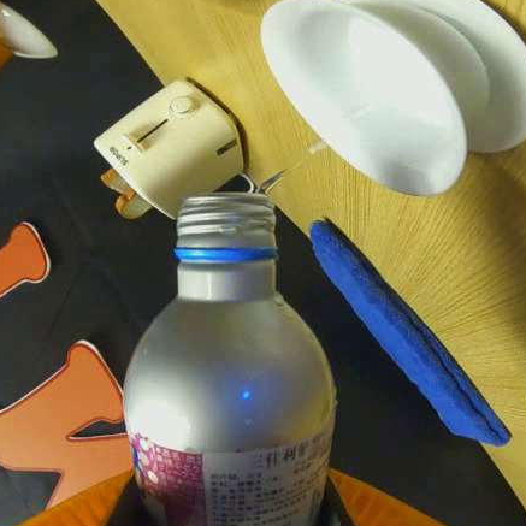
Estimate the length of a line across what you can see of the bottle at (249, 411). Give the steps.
Actual size ≈ 5.5 cm
Opposite edges: (125, 411), (334, 411)
Apparent size = 334 − 125 = 209 px
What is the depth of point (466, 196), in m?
0.172
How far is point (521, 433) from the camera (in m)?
0.282
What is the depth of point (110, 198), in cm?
60.8
